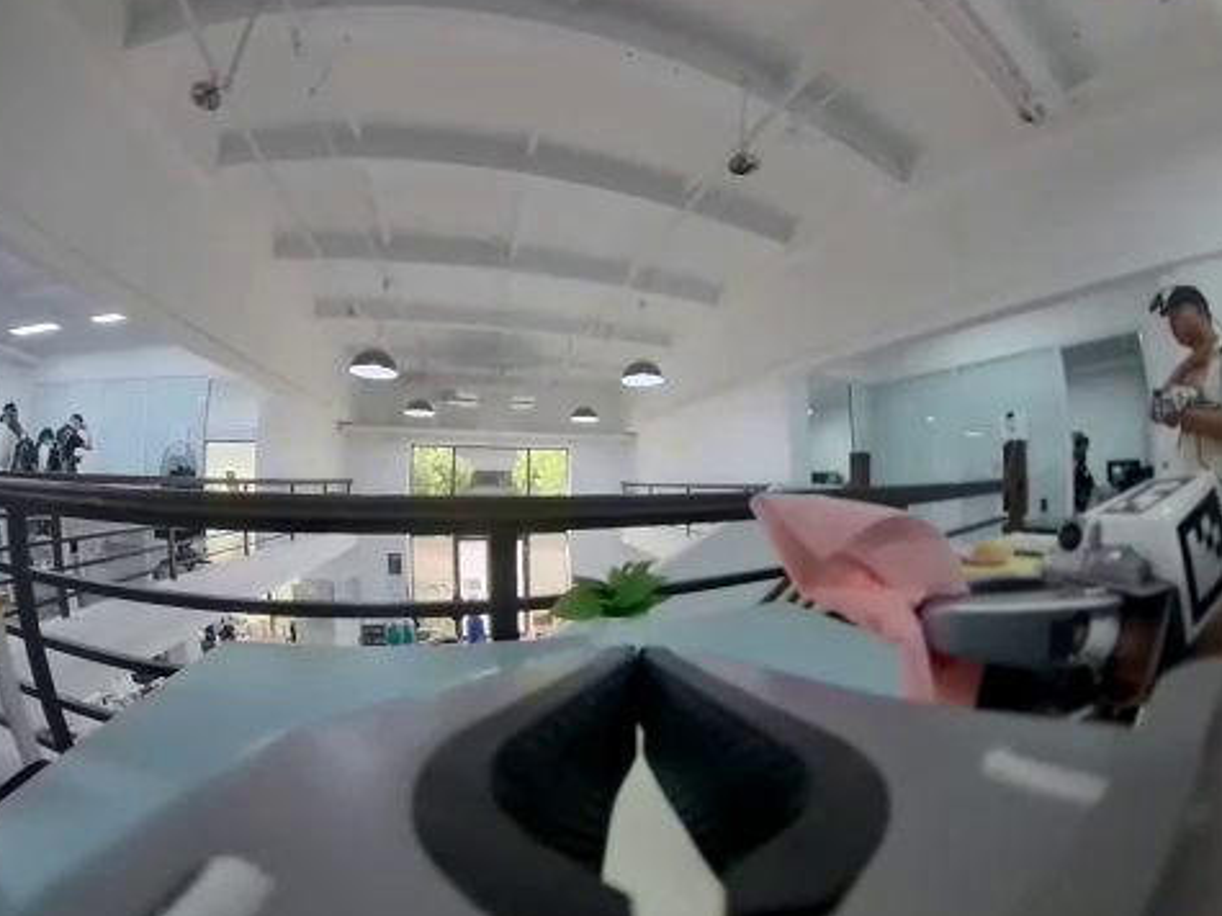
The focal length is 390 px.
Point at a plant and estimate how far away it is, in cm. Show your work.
Location: (629, 593)
Opposite edges: (566, 593), (661, 587)
Apparent size = sqrt((661 - 566)^2 + (593 - 587)^2) = 95 px
Actual size: about 14.5 cm
Depth = focal length * actual size / apparent size = 390 * 14.5 / 95 = 59.5 cm
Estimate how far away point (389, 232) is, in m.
3.816
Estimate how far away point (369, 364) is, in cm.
368.2
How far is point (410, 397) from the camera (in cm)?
647.2
